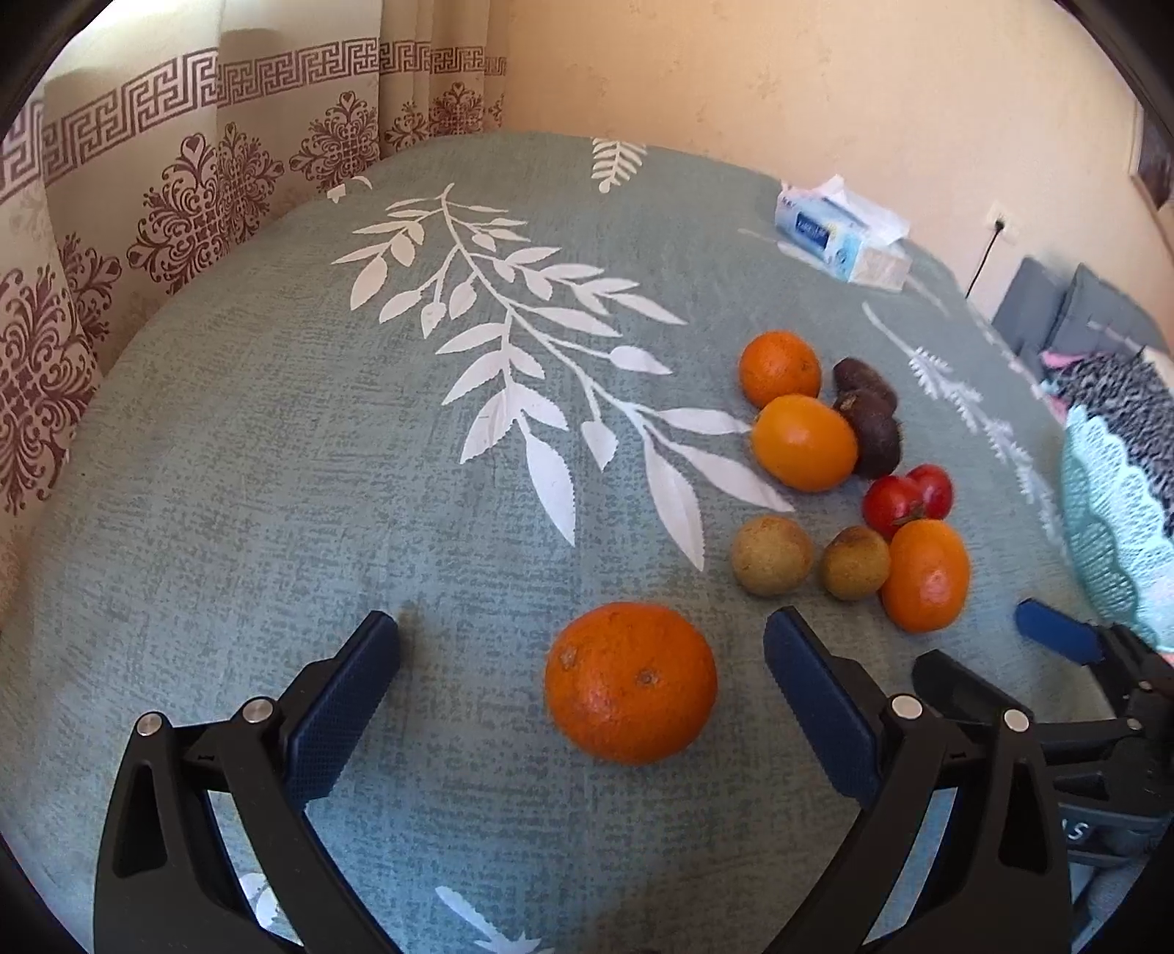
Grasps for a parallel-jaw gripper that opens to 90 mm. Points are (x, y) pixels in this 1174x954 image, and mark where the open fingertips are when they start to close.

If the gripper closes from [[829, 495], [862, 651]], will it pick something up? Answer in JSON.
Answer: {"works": false, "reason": "misses"}

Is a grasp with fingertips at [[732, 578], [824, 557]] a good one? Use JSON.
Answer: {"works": false, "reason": "blocked"}

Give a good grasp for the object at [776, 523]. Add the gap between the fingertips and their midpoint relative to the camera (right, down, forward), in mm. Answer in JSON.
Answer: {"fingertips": [[709, 514], [814, 616]], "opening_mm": 49, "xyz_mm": [58, 26, 135]}

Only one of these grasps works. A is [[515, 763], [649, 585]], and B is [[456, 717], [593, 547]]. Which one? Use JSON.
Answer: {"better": "A", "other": "slips"}

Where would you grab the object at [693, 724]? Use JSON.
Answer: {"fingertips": [[538, 608], [707, 775]]}

